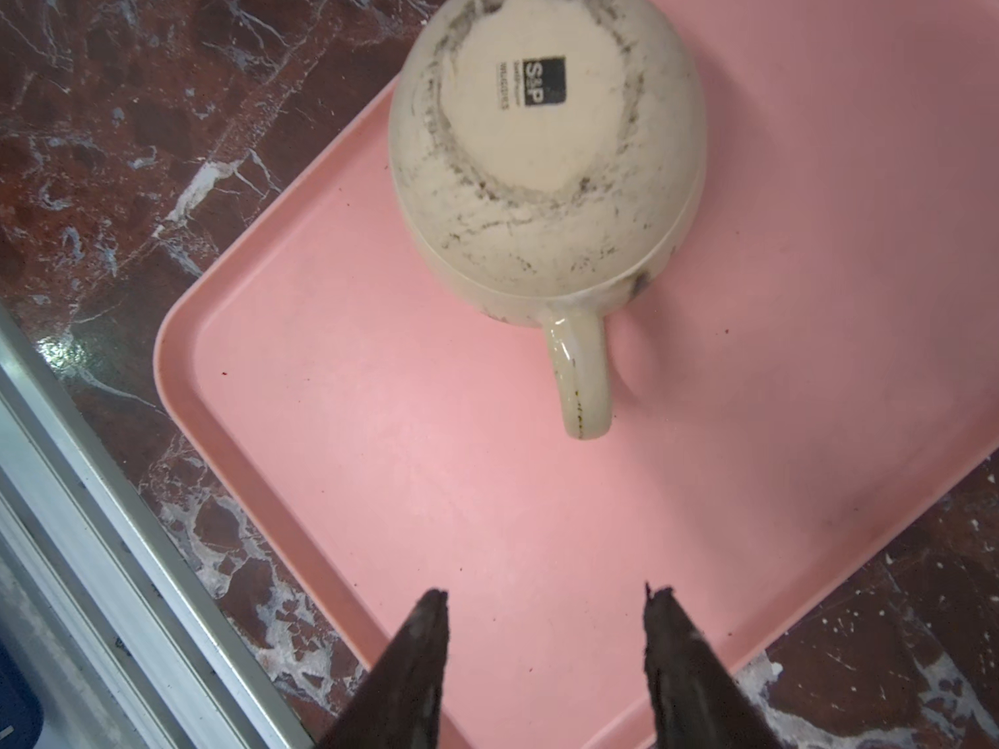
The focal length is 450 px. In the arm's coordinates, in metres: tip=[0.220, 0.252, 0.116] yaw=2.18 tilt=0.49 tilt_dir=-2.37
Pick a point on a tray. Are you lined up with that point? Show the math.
Tray: at (816, 300)
Spot straight below the gripper: (556, 481)
Gap right in the picture ≈ 0.111 m
Gap up in the picture ≈ 0.075 m
Picture right, in the arm's axes = (cos(yaw), sin(yaw)) = (cos(2.18), sin(2.18)) = (-0.572, 0.820)
Picture up, in the arm's axes = (-sin(yaw), cos(yaw)) = (-0.820, -0.572)
Move = gap right × picture right + gap up × picture up = 0.111 × (-0.572, 0.820) + 0.075 × (-0.820, -0.572) = (-0.125, 0.048) m
Goal = tip + move = (0.220, 0.252) + (-0.125, 0.048) = (0.095, 0.300) m
Distance to move = √((-0.125)² + 0.048²) = 0.134 m
Lined up (within 0.02 m)? 0.134 ≥ 0.02, so no
